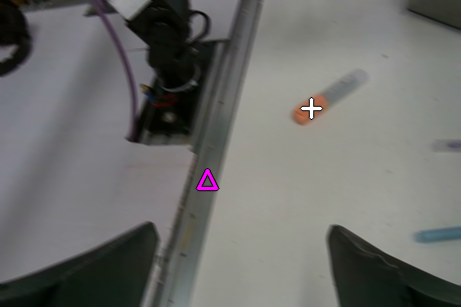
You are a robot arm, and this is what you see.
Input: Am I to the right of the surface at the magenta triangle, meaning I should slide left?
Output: yes
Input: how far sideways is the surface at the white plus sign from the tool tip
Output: right: 7.6 centimetres
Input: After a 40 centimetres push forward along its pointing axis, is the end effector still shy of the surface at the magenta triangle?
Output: no
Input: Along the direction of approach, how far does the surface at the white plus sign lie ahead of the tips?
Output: about 27.5 centimetres
